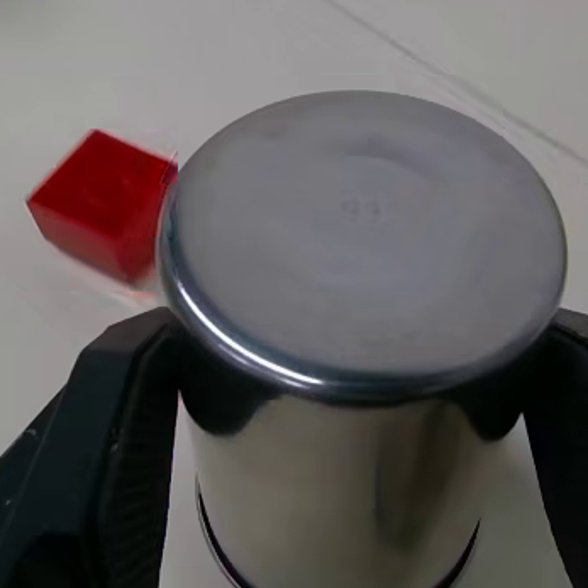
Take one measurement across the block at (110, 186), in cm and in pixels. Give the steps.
True size: about 3.9 cm
Endpoints: (83, 263), (126, 142)
Size in the image = sqrt((126 - 83)^2 + (263 - 142)^2) = 128 px
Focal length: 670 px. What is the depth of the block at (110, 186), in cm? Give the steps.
Distance from the camera = focal length * true size / size in the image = 670 * 3.9 / 128 = 20.4 cm
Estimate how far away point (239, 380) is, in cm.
7.2
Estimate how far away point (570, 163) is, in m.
0.226
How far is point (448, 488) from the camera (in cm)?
8.6
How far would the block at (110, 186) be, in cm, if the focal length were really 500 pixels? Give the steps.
Distance from the camera = focal length * true size / size in the image = 500 * 3.9 / 128 = 15.2 cm
